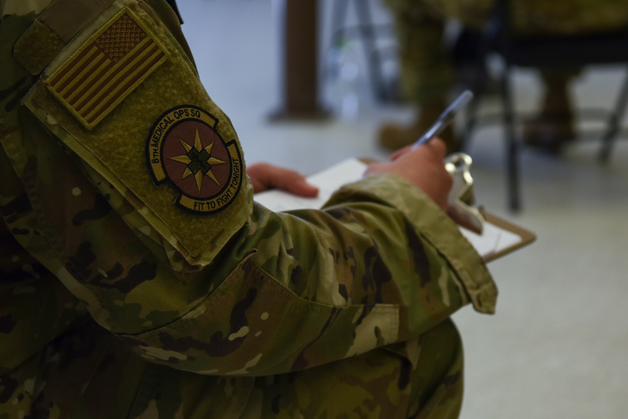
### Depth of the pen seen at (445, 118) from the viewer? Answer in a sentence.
I'd say 90.4 cm.

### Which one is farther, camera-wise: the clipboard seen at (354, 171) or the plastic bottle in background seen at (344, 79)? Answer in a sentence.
The plastic bottle in background is more distant.

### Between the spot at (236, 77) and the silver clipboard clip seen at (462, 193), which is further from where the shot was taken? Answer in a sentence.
The farther one is the spot at (236, 77).

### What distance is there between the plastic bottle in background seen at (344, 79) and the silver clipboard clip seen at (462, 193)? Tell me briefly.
Just about 154.7 cm.

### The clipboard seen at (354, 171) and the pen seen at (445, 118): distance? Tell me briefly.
About 14.4 cm.

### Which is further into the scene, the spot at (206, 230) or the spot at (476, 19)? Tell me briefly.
Looks like the spot at (476, 19).

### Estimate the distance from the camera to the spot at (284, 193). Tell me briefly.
95.0 cm from the camera.

